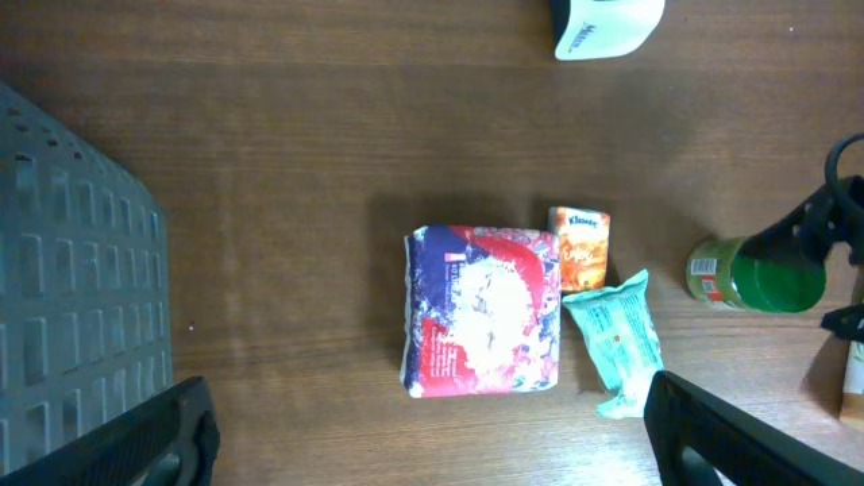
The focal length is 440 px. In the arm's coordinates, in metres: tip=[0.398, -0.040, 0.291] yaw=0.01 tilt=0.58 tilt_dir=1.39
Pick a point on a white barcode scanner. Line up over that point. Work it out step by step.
White barcode scanner: pixel (604, 27)
Going straight down, the gripper lands at: (390, 317)
Offset right in the picture ~ 0.185 m
Offset up in the picture ~ 0.259 m
Picture right, in the arm's axes = (cos(yaw), sin(yaw)) = (cos(0.01), sin(0.01)) = (1.000, 0.010)
Picture up, in the arm's axes = (-sin(yaw), cos(yaw)) = (-0.010, 1.000)
Move = offset right * picture right + offset up * picture up = 0.185 * (1.000, 0.010) + 0.259 * (-0.010, 1.000) = (0.182, 0.261) m
Target = tip + move = (0.398, -0.040) + (0.182, 0.261) = (0.580, 0.221) m
Length of the move = sqrt(0.182**2 + 0.261**2) = 0.318 m
Lined up before moving (within 0.02 m)? 0.318 >= 0.02, so no
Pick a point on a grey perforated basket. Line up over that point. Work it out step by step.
Grey perforated basket: pixel (85, 339)
Going straight down, the gripper lands at: (390, 317)
Offset right in the picture ~ -0.167 m
Offset up in the picture ~ -0.004 m
Picture right, in the arm's axes = (cos(yaw), sin(yaw)) = (cos(0.01), sin(0.01)) = (1.000, 0.010)
Picture up, in the arm's axes = (-sin(yaw), cos(yaw)) = (-0.010, 1.000)
Move = offset right * picture right + offset up * picture up = -0.167 * (1.000, 0.010) + (-0.004) * (-0.010, 1.000) = (-0.167, -0.006) m
Target = tip + move = (0.398, -0.040) + (-0.167, -0.006) = (0.231, -0.046) m
Length of the move = sqrt((-0.167)**2 + (-0.006)**2) = 0.167 m
Lined up before moving (within 0.02 m)? 0.167 >= 0.02, so no
